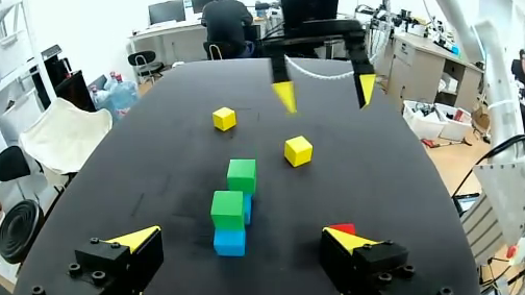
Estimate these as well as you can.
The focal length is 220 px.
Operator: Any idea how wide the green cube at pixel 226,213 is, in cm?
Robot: roughly 3.2 cm
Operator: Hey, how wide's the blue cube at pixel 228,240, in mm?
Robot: That'd be about 32 mm.
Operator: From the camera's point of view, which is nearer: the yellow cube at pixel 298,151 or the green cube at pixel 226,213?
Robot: That would be the green cube.
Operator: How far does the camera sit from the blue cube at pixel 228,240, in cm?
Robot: Approximately 21.1 cm.
